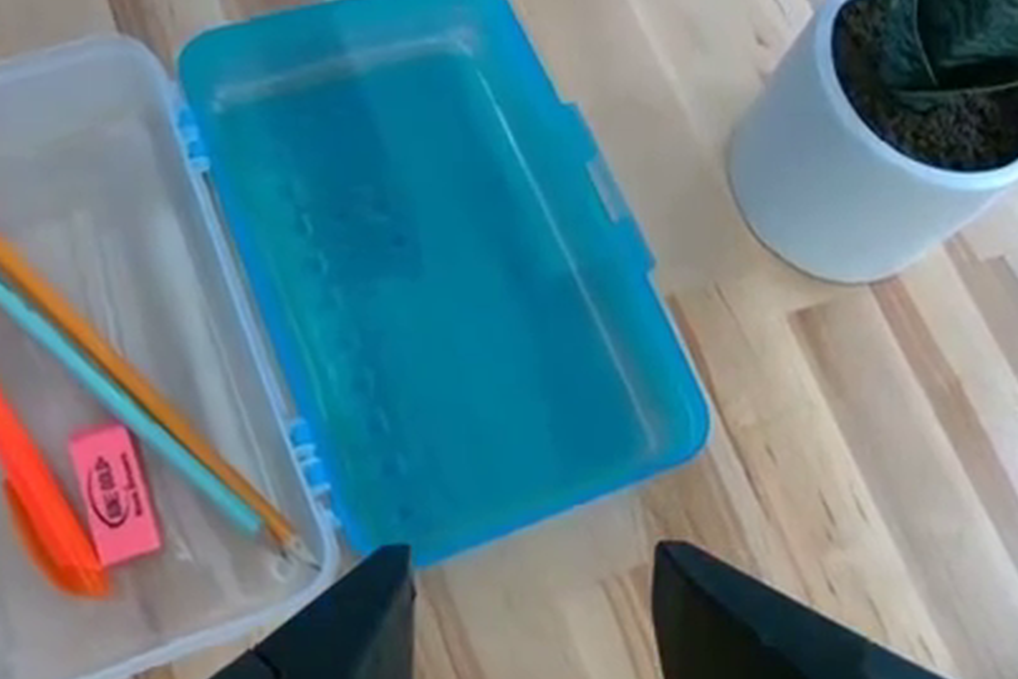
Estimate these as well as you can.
Seen from the camera, of the red-orange pen and the blue lid the further one is the blue lid.
End to end, the small red eraser spans about 0.05 m.
Measured across, the small red eraser comes to 0.02 m.
Going straight from the orange pencil at [87, 347] to the small red eraser at [112, 493] covers 0.05 m.
